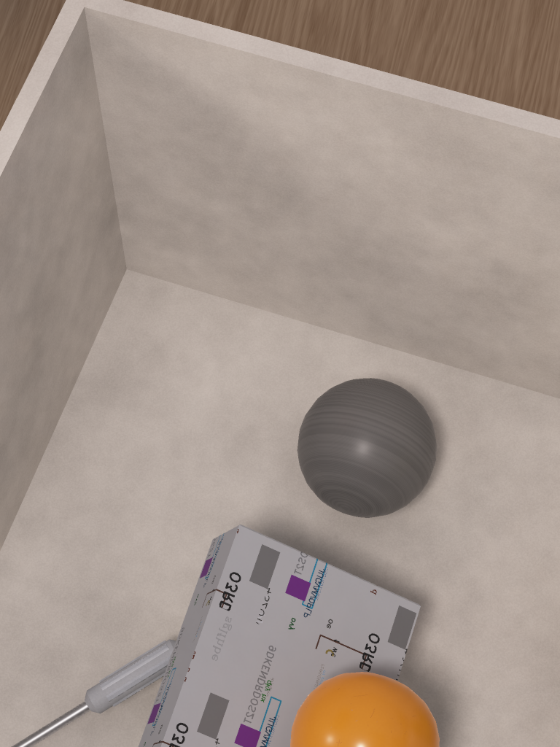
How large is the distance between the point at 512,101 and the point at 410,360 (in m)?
0.174

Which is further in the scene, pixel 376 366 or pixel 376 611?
pixel 376 366

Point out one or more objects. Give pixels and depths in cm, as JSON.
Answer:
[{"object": "ball", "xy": [367, 447], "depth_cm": 90.1}]

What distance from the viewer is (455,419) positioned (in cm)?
97.7

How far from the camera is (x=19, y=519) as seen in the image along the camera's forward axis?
0.955 metres

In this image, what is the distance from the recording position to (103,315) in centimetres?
100.4

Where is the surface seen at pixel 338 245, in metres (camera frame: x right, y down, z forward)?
(0.028, -0.061, 0.927)

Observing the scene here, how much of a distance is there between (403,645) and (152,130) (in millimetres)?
260

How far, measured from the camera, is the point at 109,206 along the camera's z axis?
3.135ft

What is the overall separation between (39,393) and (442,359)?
0.206 m

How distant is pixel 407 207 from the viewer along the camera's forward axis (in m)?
0.878

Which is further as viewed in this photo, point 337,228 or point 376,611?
point 337,228

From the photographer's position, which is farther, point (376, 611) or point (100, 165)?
point (100, 165)

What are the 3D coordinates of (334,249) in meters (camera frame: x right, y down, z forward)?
(0.026, -0.059, 0.931)

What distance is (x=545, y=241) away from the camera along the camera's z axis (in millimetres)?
863

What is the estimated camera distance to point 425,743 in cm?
78.5

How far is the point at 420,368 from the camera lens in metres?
0.991

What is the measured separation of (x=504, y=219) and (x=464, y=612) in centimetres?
19.5
